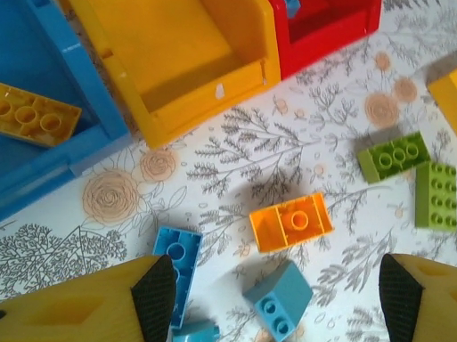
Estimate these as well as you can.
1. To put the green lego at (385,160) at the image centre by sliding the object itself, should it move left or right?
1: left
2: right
1
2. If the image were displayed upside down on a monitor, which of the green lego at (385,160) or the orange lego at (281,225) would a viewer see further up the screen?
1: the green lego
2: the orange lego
2
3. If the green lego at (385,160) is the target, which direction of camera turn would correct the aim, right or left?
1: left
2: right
2
